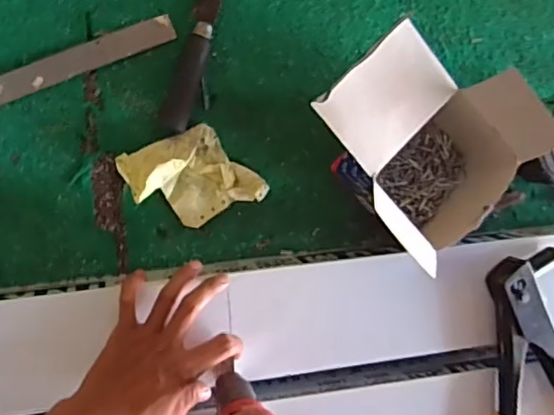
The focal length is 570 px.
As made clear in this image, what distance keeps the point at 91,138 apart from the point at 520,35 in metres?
0.480

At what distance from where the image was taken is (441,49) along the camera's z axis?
625 millimetres

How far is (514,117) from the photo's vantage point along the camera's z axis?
53.1 cm

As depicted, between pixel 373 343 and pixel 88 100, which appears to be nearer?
pixel 88 100

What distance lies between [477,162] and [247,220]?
0.238 meters

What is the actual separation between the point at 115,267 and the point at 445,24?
43.3cm

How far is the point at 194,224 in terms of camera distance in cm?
56.2

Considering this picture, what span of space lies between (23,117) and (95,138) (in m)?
0.070

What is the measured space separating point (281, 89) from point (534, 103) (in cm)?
22.3

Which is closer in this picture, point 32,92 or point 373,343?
point 32,92

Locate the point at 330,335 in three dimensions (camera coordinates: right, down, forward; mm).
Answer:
(48, 122, 597)

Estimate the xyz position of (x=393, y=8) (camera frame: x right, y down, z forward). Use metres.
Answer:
(0.122, -0.211, 0.599)

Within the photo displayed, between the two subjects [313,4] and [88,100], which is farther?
[313,4]

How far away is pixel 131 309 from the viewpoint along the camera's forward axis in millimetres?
502

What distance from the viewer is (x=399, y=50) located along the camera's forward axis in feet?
1.609

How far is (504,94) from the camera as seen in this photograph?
0.519 meters

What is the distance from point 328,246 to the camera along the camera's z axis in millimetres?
615

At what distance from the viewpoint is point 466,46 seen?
63.8 cm

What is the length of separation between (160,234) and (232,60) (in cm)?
18.8

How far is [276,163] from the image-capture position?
0.586 meters

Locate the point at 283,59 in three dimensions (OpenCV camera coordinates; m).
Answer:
(0.006, -0.151, 0.571)
